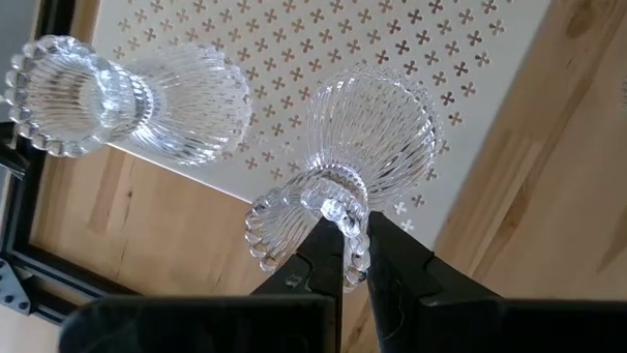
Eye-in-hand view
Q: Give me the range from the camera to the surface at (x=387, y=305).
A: Roughly 8.2 cm.
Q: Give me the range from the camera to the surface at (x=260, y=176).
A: Roughly 19.5 cm.
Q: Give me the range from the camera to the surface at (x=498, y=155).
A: Roughly 31.9 cm.
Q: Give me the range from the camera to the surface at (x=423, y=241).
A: Roughly 18.9 cm.
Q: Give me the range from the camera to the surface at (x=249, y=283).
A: Roughly 38.5 cm.
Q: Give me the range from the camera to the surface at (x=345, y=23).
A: Roughly 17.4 cm.
